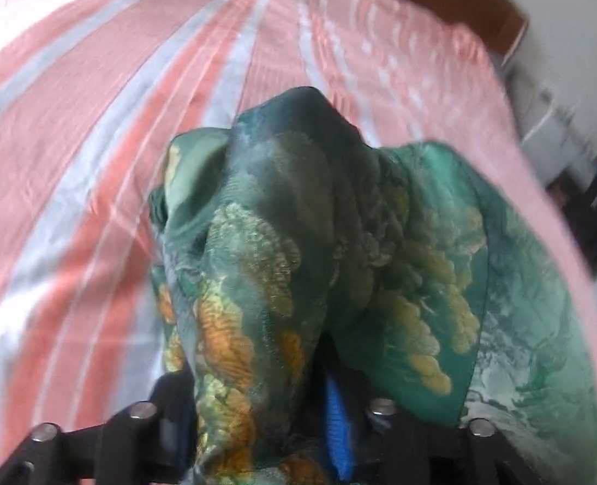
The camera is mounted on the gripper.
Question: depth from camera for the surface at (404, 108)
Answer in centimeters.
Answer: 56.9 centimeters

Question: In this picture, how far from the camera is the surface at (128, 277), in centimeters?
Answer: 15.7 centimeters

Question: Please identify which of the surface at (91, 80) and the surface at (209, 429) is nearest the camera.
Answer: the surface at (209, 429)

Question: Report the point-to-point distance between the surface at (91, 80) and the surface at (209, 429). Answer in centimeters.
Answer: 28.7 centimeters

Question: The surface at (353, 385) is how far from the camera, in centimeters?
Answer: 8.7 centimeters

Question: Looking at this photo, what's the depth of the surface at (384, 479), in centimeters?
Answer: 5.2 centimeters

